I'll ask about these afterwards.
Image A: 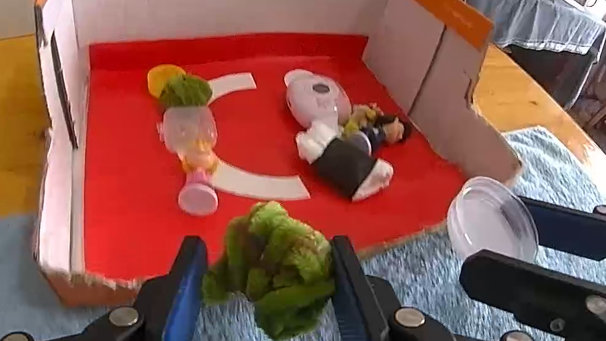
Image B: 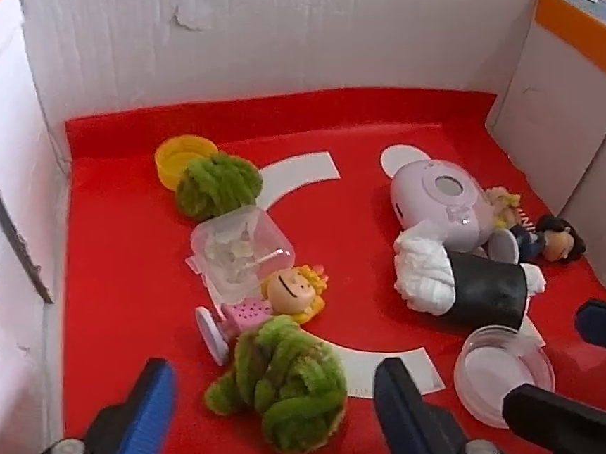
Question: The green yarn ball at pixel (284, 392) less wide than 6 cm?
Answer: yes

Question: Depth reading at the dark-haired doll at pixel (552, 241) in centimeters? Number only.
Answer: 18

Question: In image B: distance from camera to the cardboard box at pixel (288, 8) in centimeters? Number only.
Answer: 18

